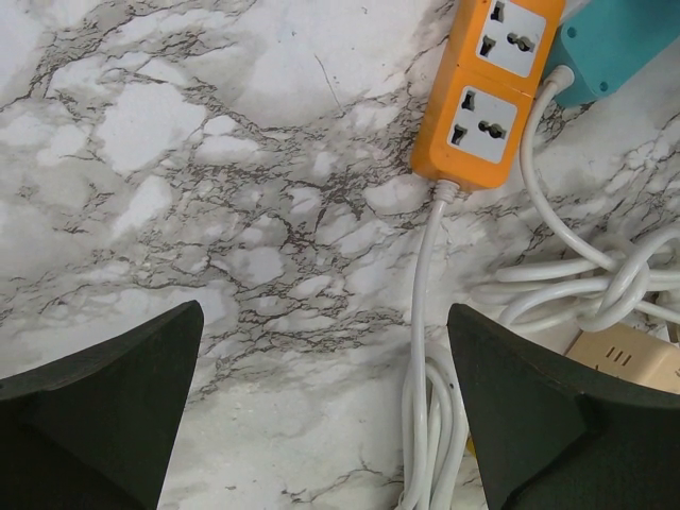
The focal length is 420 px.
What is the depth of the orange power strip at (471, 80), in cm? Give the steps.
True size ≈ 5.4 cm
Edges: (439, 70), (531, 100)
Apparent size = √((531 − 439)² + (100 − 70)²) = 97 px
Depth = focal length × true size / apparent size = 420 × 5.4 / 97 = 23.4 cm
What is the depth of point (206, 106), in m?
0.229
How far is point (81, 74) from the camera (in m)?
0.215
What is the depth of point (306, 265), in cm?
24.9
